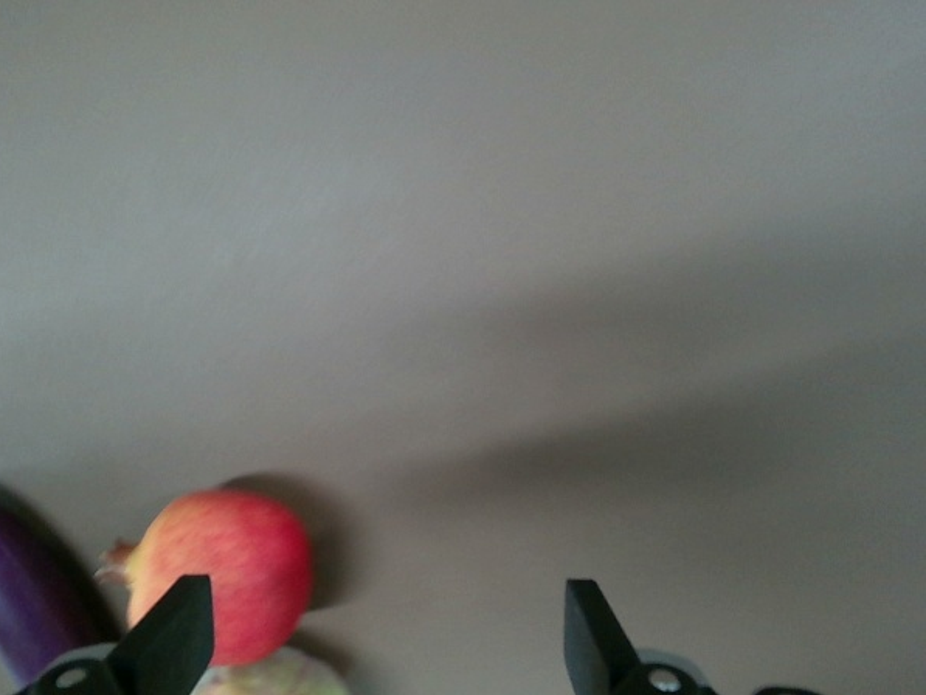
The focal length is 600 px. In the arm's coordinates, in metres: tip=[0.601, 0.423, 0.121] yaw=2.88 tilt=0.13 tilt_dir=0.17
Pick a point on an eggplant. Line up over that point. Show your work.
Eggplant: at (20, 596)
Going straight down, the gripper lands at: (437, 458)
Error right in the image ≈ -0.200 m
Error up in the image ≈ -0.065 m
Image right, in the arm's axes = (cos(yaw), sin(yaw)) = (cos(2.88), sin(2.88)) = (-0.966, 0.259)
Image up, in the arm's axes = (-sin(yaw), cos(yaw)) = (-0.259, -0.966)
Move = error right * image right + error up * image up = -0.200 * (-0.966, 0.259) + (-0.065) * (-0.259, -0.966) = (0.210, 0.011) m
New position = tip + move = (0.601, 0.423) + (0.210, 0.011) = (0.811, 0.434) m
Distance to move = sqrt(0.210^2 + 0.011^2) = 0.210 m
Lined up before moving (within 0.02 m)? 0.210 >= 0.02, so no
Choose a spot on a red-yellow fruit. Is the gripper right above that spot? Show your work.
Red-yellow fruit: at (241, 539)
Going straight down, the gripper lands at: (437, 458)
Error right in the image ≈ -0.074 m
Error up in the image ≈ -0.018 m
Image right, in the arm's axes = (cos(yaw), sin(yaw)) = (cos(2.88), sin(2.88)) = (-0.966, 0.259)
Image up, in the arm's axes = (-sin(yaw), cos(yaw)) = (-0.259, -0.966)
Move = error right * image right + error up * image up = -0.074 * (-0.966, 0.259) + (-0.018) * (-0.259, -0.966) = (0.076, -0.002) m
New position = tip + move = (0.601, 0.423) + (0.076, -0.002) = (0.677, 0.421) m
Distance to move = sqrt(0.076^2 + (-0.002)^2) = 0.076 m
Lined up (within 0.02 m)? 0.076 >= 0.02, so no
